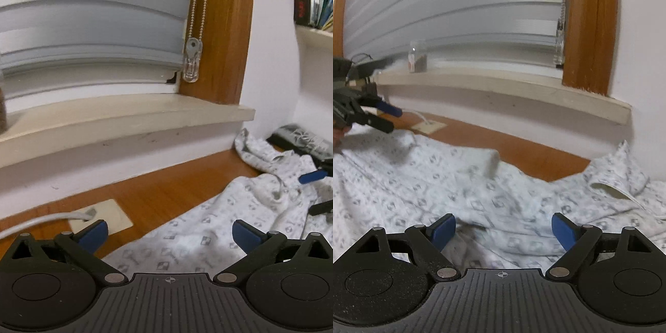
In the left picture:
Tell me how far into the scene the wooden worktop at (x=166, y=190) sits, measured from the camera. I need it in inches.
Approx. 11.2 in.

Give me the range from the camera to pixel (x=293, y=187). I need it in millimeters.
Approx. 302 mm.

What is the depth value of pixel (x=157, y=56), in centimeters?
Approx. 30.9 cm.

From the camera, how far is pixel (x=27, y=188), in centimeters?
Approx. 19.9 cm.

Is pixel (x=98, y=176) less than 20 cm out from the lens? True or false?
False.

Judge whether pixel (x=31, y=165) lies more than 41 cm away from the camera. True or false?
False.

